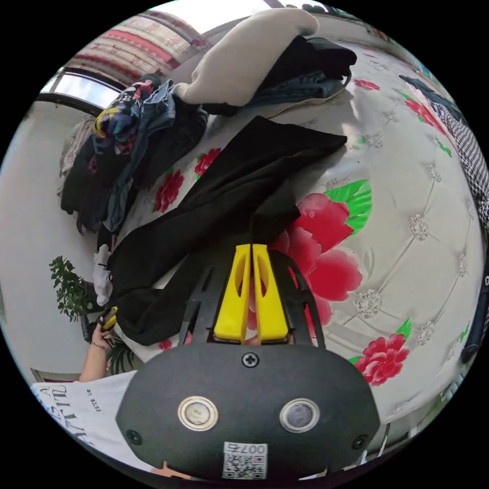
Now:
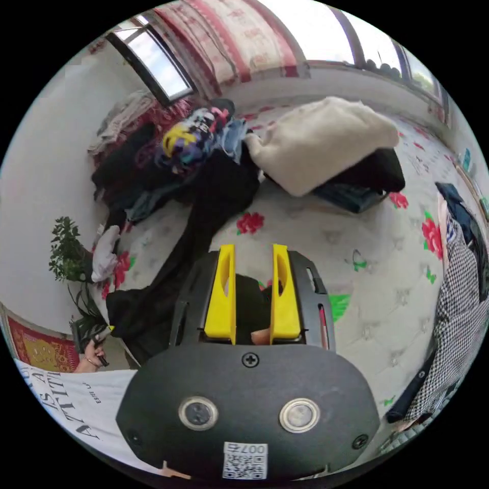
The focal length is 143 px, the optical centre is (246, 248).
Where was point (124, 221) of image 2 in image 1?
[110, 238]
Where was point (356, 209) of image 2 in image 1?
[320, 93]
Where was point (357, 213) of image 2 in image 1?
[323, 97]
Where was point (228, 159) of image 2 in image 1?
[160, 112]
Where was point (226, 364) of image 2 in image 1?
on the gripper
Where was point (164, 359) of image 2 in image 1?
on the gripper
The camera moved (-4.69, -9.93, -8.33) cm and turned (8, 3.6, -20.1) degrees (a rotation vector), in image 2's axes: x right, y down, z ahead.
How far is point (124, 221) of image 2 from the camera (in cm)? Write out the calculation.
In image 1: (110, 238)
Lens distortion: too large to triangulate
Depth by eye ≈ 66.5 cm
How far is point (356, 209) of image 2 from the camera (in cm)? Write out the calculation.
In image 1: (320, 93)
Lens distortion: too large to triangulate
Depth by eye ≈ 25.9 cm
